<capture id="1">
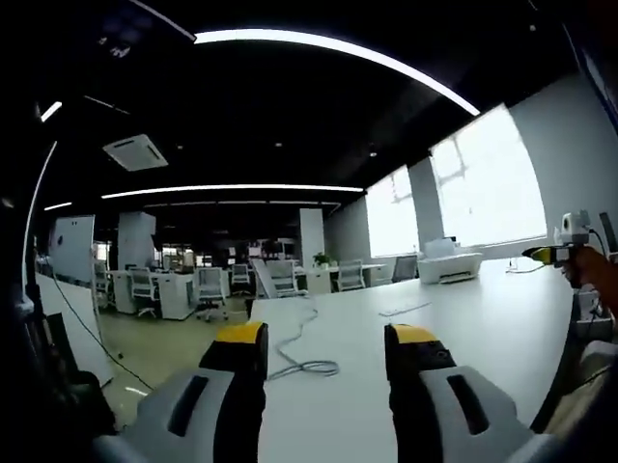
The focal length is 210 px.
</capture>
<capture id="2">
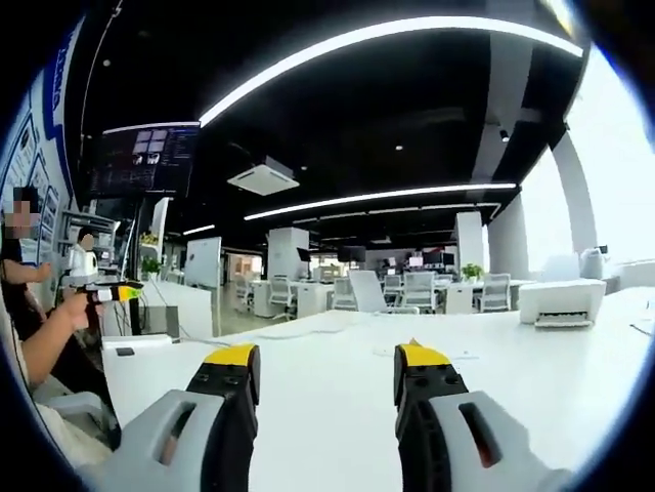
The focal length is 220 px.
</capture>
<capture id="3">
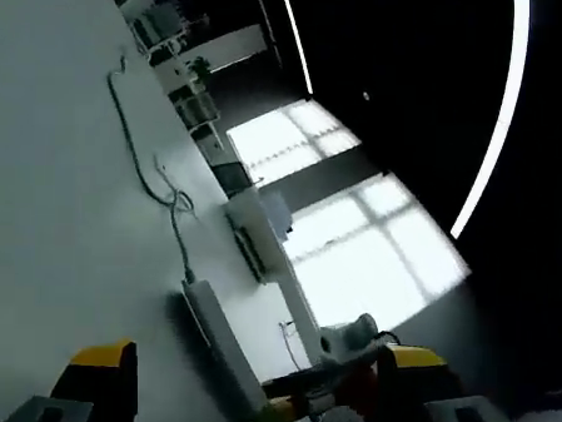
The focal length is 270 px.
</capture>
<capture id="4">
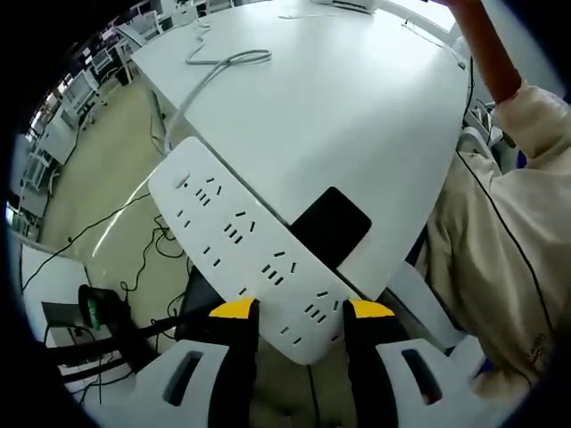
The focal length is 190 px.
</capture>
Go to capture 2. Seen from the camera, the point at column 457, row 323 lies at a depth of 76 cm.
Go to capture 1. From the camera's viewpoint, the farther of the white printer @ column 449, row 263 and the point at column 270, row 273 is the point at column 270, row 273.
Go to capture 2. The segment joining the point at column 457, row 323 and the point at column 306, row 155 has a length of 307 cm.
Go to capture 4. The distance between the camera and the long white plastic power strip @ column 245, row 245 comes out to 13 cm.
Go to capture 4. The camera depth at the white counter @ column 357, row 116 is 20 cm.
